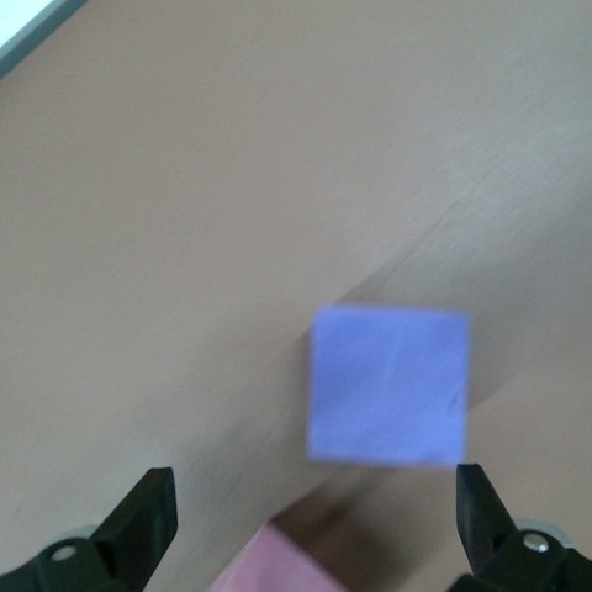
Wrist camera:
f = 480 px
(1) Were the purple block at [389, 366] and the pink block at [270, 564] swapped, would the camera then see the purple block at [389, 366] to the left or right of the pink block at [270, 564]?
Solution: left
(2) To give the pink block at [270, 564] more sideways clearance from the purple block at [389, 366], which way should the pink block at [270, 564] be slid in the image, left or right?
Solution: left
